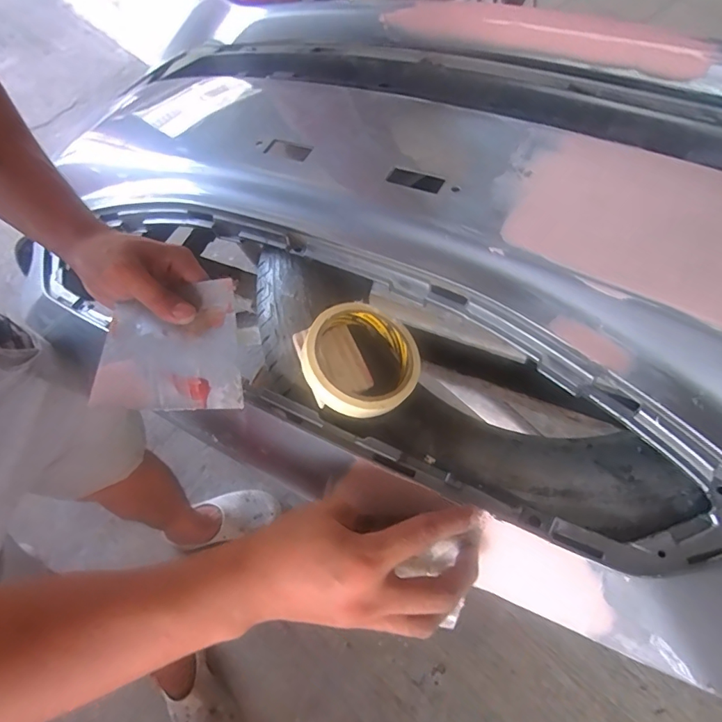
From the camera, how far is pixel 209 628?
0.286m

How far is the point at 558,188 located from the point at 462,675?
1.085 m

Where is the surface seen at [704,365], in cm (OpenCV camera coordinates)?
(24.0, 0.3, 32.5)

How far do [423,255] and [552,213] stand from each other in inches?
4.11

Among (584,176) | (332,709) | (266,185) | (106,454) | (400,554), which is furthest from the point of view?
(332,709)

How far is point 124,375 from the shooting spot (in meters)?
0.373

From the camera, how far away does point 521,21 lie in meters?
0.531

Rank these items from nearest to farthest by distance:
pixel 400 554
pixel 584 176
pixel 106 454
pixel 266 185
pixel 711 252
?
pixel 400 554, pixel 711 252, pixel 584 176, pixel 266 185, pixel 106 454

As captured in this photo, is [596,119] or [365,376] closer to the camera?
[365,376]

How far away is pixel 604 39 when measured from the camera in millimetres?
512

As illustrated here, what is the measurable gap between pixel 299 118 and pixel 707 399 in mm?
440

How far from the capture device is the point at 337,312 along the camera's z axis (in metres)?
0.387

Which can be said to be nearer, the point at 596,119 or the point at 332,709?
the point at 596,119

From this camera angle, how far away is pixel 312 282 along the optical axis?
17.16 inches

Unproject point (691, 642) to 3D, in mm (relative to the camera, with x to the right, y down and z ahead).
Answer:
(218, 185, 307)

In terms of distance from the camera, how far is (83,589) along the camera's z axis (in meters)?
0.281

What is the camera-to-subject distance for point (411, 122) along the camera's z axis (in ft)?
1.474

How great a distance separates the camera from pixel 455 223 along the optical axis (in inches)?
14.86

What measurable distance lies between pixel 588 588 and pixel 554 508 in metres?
0.054

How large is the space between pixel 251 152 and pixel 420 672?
1121 millimetres

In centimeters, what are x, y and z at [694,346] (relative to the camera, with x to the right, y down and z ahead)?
(23.2, -1.0, 32.5)

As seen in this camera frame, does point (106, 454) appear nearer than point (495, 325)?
No

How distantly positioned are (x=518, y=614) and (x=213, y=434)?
3.267ft
